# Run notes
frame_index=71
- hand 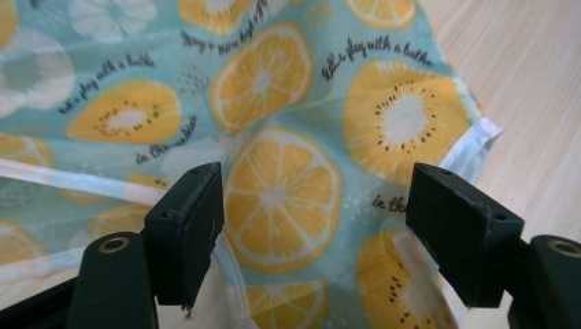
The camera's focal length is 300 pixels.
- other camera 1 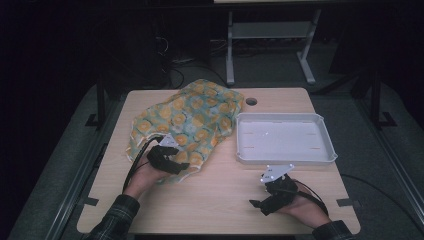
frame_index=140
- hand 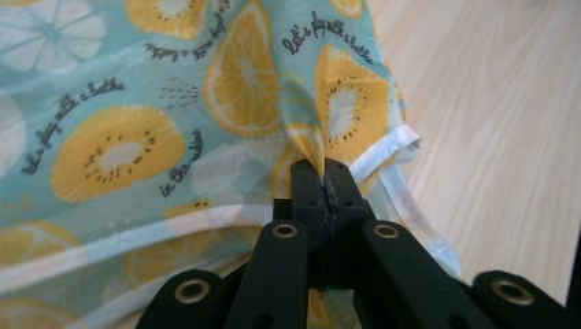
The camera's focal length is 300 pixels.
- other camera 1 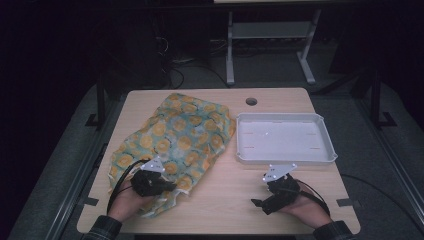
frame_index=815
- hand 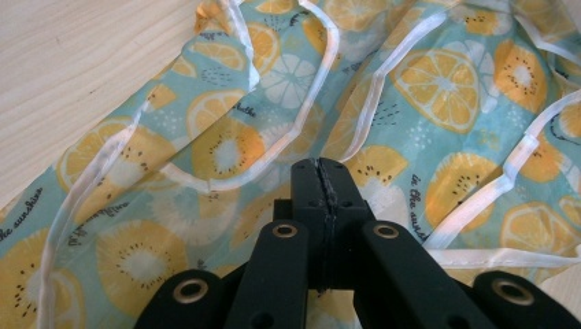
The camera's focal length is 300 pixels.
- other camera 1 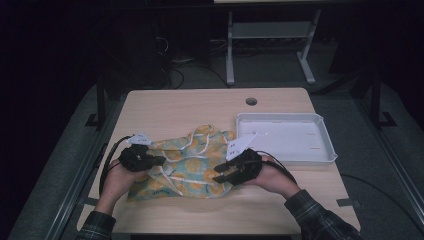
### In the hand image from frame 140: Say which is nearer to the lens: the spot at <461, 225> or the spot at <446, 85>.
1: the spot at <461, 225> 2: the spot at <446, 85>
1

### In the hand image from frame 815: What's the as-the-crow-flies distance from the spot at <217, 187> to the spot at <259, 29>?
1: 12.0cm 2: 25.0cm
1

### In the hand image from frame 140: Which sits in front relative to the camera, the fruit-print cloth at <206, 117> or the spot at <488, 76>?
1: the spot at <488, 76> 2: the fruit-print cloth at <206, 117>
2

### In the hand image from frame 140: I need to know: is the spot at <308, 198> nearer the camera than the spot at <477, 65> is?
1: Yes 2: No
1

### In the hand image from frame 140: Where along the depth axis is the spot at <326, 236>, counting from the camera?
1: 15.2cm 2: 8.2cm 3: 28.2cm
2

